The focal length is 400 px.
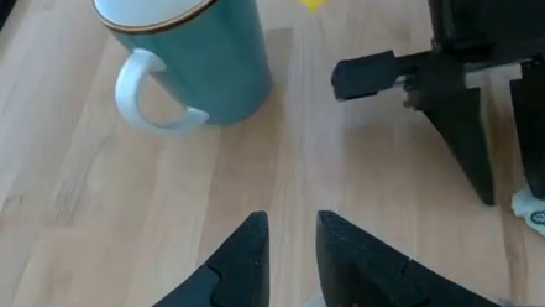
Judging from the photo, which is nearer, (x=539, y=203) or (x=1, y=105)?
(x=539, y=203)

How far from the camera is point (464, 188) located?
251mm

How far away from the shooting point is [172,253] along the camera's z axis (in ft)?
0.901

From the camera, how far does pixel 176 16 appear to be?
20.7 centimetres

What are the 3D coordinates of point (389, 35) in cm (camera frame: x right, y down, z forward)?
(9.1, -9.2, 31.6)

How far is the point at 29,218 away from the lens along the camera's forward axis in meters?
0.317

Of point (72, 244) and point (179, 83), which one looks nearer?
point (179, 83)

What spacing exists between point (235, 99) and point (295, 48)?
0.080 meters

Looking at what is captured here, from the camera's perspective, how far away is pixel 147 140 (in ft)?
1.066

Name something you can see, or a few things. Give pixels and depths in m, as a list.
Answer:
- teal mug (188, 31): 0.215 m

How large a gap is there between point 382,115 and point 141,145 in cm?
19.0

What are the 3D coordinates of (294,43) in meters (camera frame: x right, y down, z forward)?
(0.018, -0.091, 0.335)

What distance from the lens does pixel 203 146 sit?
1.016 feet

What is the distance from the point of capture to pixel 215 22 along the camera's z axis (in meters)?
0.220

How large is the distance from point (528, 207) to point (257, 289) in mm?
224

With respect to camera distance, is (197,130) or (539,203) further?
(197,130)

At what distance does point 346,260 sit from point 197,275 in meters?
0.030

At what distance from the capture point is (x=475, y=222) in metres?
0.241
